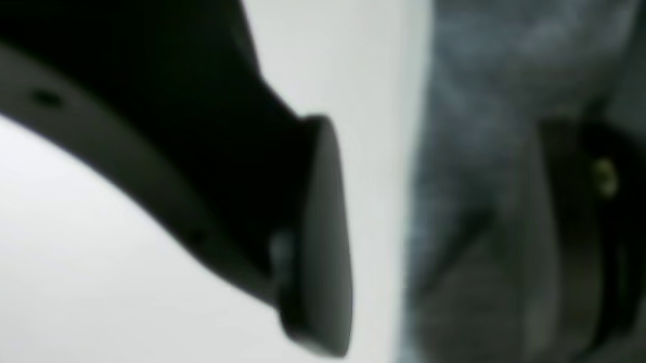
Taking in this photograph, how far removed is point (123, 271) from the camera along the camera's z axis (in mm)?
155

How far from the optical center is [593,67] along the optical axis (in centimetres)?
13.0

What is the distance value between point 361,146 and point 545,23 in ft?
0.17

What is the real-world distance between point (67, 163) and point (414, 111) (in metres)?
0.09

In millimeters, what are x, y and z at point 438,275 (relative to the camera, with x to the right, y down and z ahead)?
(27, 22, 136)

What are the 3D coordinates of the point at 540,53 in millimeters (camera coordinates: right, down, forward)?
(50, -30, 135)

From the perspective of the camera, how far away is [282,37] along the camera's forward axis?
15.6 cm

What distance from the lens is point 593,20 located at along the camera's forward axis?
0.13 metres

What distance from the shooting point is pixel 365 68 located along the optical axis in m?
0.15

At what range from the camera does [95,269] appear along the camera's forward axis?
0.16 m

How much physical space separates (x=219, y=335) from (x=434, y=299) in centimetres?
5.4

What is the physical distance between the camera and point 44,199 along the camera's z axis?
162mm

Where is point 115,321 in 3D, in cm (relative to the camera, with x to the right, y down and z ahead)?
(-5.0, 3.5, 15.4)

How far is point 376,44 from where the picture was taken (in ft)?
0.49

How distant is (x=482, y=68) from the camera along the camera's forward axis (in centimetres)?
13.9
